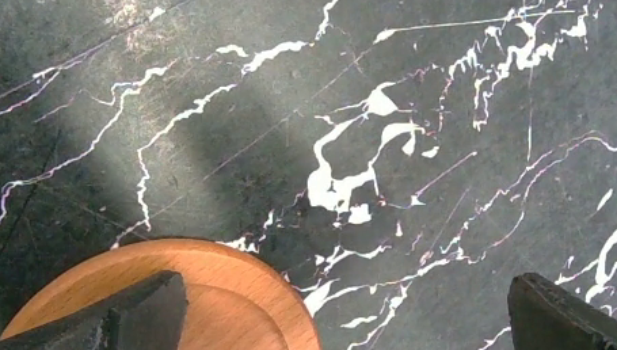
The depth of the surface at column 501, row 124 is 19.4 cm.
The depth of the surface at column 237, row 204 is 16.5 cm.
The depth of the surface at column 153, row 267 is 15.2 cm.
